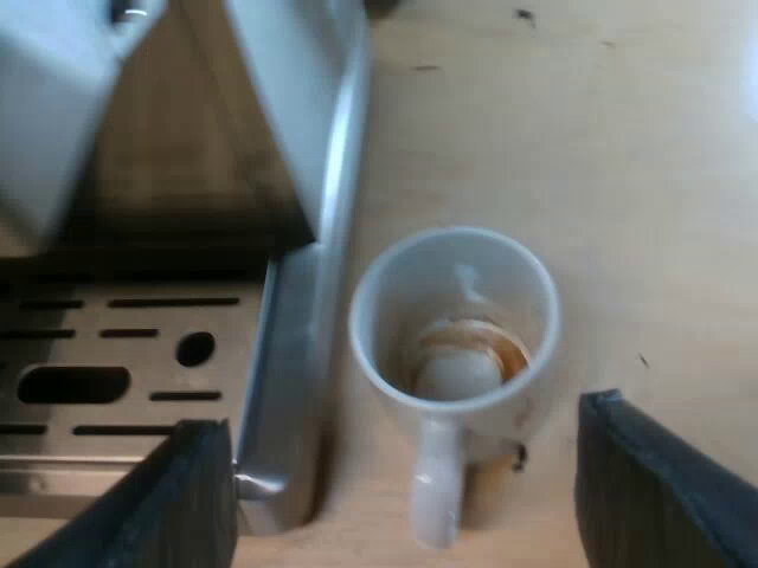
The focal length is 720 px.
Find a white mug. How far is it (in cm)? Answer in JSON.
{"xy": [456, 275], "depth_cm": 32.4}
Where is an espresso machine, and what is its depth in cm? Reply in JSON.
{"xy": [182, 135], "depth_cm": 29.0}
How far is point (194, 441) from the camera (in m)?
0.105
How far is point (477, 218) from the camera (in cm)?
41.6
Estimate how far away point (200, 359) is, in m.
0.337
